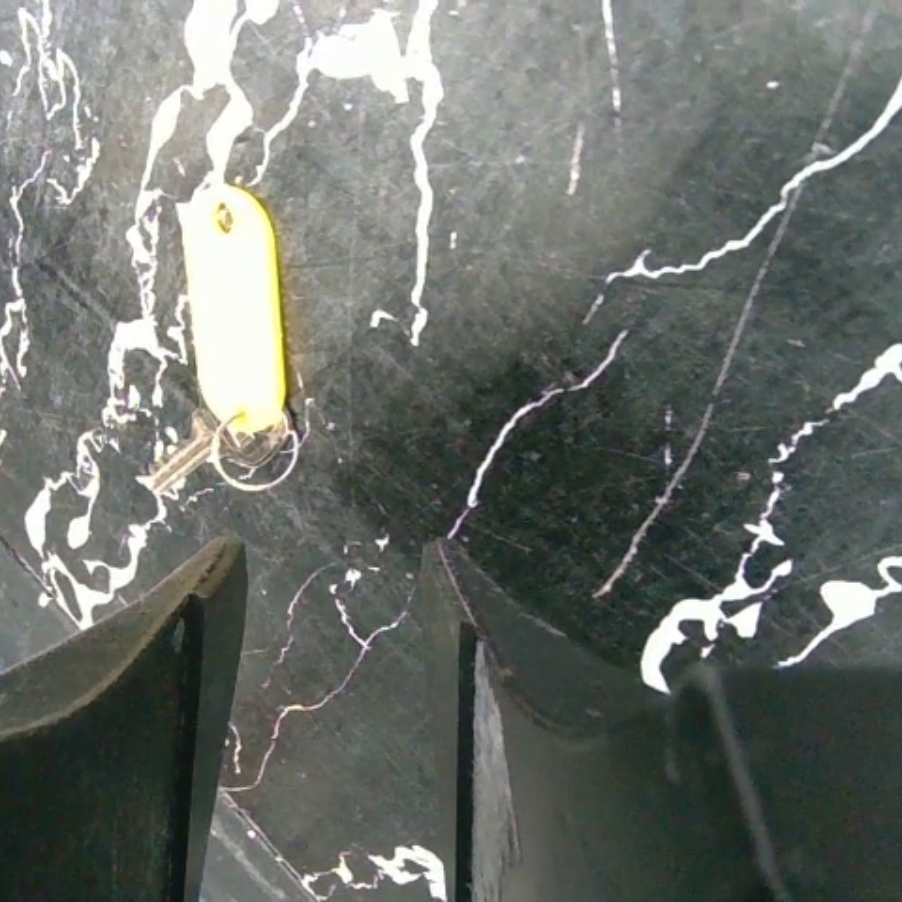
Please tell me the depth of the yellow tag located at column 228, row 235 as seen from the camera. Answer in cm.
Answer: Close to 15.7 centimeters.
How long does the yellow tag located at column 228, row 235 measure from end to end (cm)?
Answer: 5.0 centimeters end to end.
